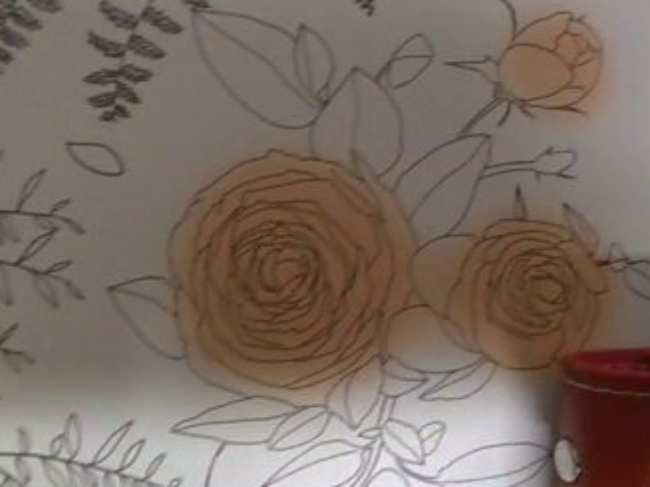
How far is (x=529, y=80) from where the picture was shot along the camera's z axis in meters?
0.131

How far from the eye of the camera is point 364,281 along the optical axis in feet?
0.425

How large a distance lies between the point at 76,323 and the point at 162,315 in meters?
0.013

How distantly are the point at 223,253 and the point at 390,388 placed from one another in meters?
0.036

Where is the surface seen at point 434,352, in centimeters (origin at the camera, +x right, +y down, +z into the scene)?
(1.8, 1.8, 13.2)

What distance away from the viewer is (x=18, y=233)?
12.2 cm

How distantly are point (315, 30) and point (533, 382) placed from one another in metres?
0.070

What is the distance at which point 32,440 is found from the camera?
4.87 inches

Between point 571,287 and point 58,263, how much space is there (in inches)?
3.38

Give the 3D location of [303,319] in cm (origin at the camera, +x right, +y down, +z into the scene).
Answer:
(-0.4, 1.2, 12.9)

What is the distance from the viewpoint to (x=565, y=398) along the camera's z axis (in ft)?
0.416

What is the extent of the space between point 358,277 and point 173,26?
0.051 meters

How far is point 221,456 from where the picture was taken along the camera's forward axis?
12.8 cm

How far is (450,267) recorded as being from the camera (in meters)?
0.131

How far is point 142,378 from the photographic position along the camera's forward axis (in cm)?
12.6

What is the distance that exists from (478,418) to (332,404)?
25 millimetres

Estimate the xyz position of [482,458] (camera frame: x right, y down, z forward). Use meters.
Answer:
(0.027, 0.037, 0.134)

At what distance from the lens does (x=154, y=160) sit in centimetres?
12.4
